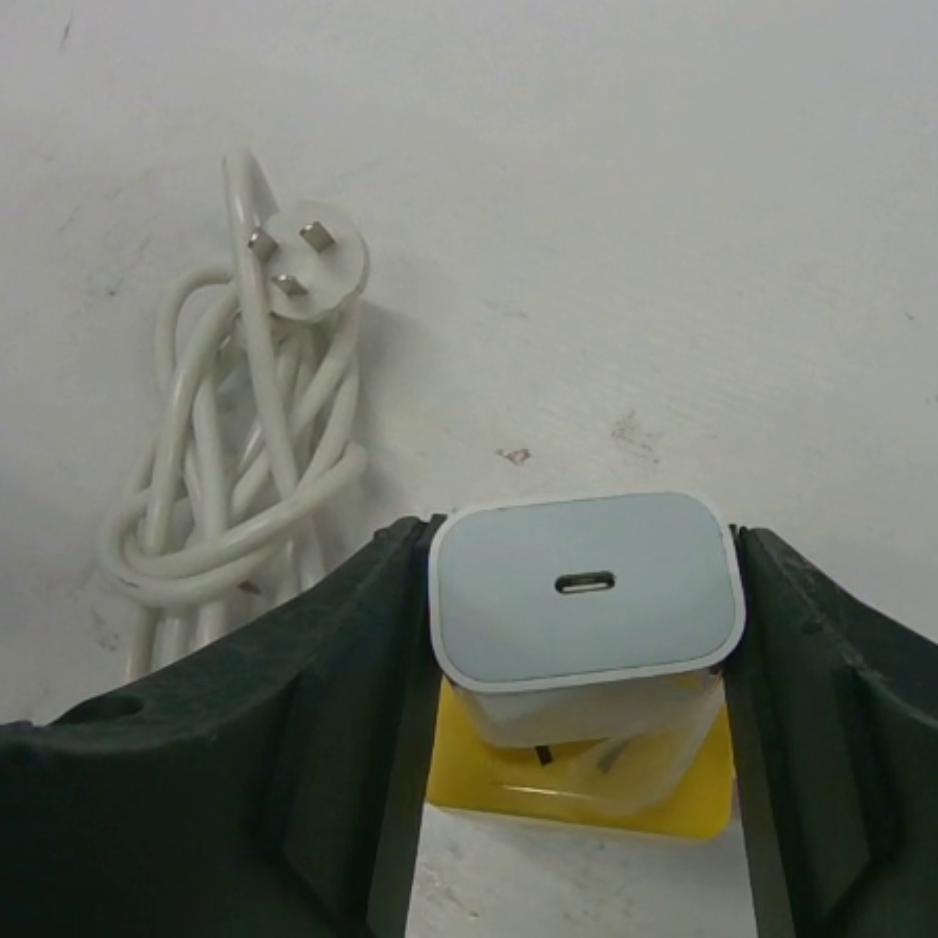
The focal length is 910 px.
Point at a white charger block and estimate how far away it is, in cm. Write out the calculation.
Location: (585, 588)
Opposite edges: (434, 633), (744, 605)
Apparent size = √((744 - 434)² + (633 - 605)²) = 311 px
Actual size ≈ 4.1 cm
Distance = focal length · actual size / apparent size = 910 · 4.1 / 311 = 12.0 cm
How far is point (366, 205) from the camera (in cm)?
33.5
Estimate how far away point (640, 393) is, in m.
0.301
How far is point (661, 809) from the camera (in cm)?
17.3
